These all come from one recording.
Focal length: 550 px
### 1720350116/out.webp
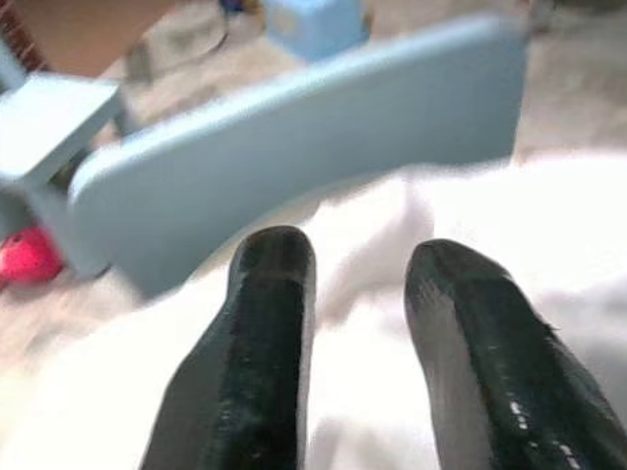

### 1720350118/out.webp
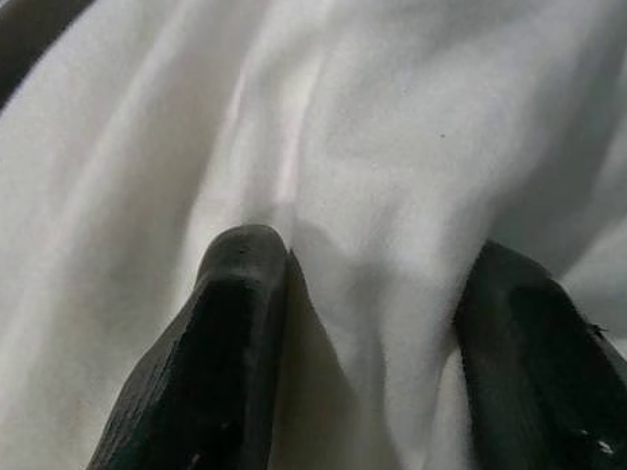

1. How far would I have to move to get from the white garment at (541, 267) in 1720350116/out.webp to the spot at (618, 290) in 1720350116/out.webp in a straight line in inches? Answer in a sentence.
I'd say 1.3 inches.
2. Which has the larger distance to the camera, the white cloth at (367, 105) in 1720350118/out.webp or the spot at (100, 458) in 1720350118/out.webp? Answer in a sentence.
The white cloth at (367, 105) in 1720350118/out.webp is further away.
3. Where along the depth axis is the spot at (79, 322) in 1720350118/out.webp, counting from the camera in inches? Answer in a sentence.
The depth is 3.7 inches.
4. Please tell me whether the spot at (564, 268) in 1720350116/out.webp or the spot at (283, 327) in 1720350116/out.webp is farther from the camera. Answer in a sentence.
The spot at (564, 268) in 1720350116/out.webp is further away.
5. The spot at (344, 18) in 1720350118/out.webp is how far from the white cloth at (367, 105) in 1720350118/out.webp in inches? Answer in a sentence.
The distance is about 0.8 inches.
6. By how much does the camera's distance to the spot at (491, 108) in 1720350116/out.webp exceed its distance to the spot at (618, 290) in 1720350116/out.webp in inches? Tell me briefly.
8.2 inches farther.
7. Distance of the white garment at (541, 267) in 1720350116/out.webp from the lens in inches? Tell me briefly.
Approximately 9.8 inches.
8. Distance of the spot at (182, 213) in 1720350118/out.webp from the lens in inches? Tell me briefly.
Around 4.3 inches.
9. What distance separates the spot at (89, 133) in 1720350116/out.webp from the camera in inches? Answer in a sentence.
That's 40.8 inches.
